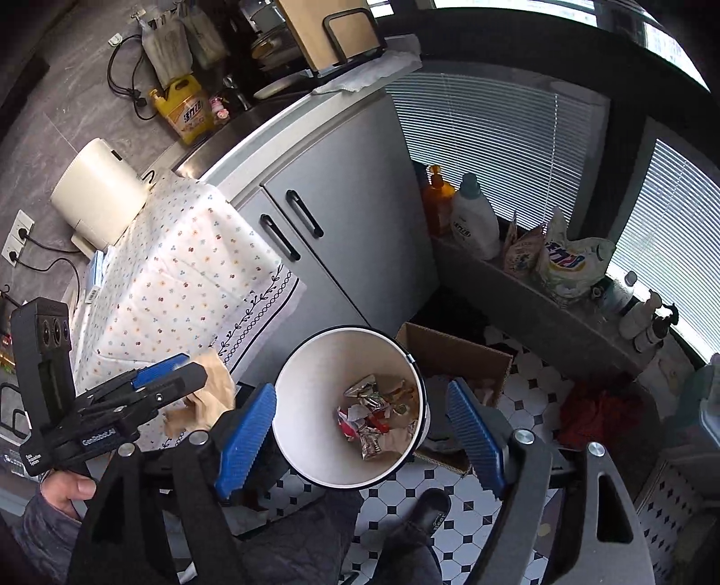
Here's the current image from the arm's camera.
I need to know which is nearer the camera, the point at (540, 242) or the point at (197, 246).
The point at (197, 246).

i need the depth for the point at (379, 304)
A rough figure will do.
82 centimeters.

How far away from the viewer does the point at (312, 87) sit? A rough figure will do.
41 centimeters.

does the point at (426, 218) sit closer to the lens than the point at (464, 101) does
No.

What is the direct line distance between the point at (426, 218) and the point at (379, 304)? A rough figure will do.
30 centimeters.

